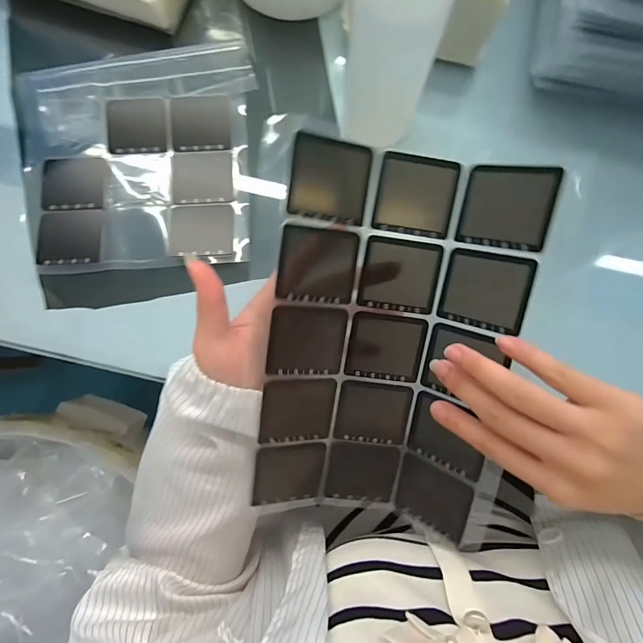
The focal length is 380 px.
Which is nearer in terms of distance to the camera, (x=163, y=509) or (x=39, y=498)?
(x=163, y=509)

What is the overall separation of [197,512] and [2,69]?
454 mm

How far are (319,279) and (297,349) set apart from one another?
50 millimetres

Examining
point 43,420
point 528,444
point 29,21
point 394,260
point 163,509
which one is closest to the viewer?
point 528,444

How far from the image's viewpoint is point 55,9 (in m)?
0.409

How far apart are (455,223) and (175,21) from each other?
1.126 ft

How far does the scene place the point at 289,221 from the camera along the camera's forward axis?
0.763 ft

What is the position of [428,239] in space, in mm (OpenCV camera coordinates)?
(73, -56, 256)

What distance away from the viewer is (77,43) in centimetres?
43.9

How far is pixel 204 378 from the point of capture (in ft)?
0.801

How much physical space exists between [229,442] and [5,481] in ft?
1.474

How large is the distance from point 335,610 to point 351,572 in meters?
0.034

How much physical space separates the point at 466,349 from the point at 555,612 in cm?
15.8

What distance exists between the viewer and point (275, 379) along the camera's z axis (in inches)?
10.25

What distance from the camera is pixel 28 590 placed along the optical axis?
1.772 ft

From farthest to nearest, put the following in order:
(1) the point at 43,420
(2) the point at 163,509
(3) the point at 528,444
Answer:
1. (1) the point at 43,420
2. (2) the point at 163,509
3. (3) the point at 528,444

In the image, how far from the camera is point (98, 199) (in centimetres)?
34.3

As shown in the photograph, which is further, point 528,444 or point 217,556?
point 217,556

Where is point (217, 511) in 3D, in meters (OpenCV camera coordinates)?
(-0.080, 0.145, 0.287)

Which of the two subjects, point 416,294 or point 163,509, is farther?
point 163,509

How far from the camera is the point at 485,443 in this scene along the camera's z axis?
0.234 meters

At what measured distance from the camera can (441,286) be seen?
0.263 metres

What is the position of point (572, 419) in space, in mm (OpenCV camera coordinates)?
(132, 51, 197)
